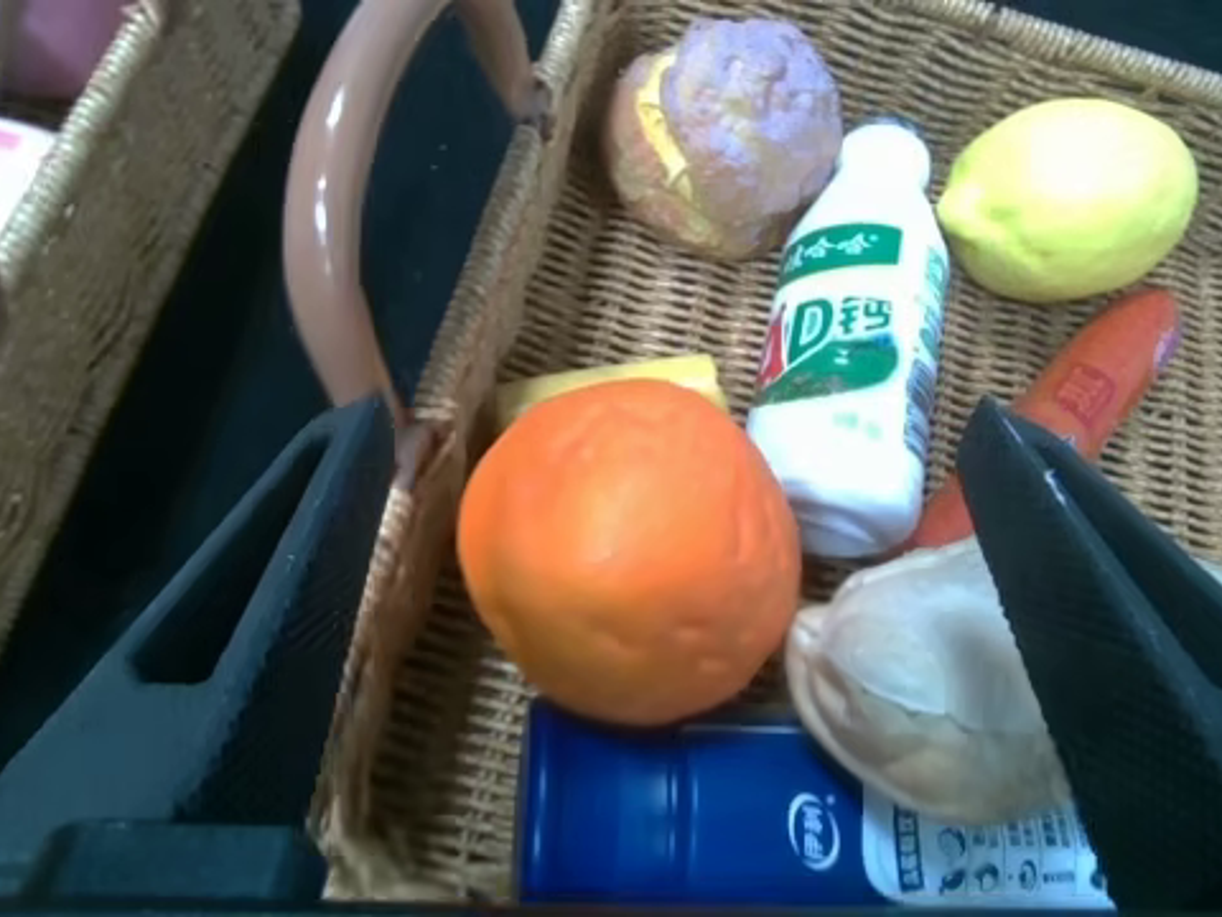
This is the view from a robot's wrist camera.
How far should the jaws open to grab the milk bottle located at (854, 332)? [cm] Something like 4.8 cm.
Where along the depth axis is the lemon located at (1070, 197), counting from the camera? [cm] Looks like 25.6 cm.
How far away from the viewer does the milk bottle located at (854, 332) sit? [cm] The milk bottle located at (854, 332) sits about 23.0 cm away.
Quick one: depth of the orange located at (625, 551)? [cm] The orange located at (625, 551) sits about 15.7 cm away.
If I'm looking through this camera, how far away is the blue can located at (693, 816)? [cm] Maybe 17.2 cm.
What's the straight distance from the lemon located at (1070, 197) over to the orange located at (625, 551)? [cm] Roughly 19.9 cm in a straight line.
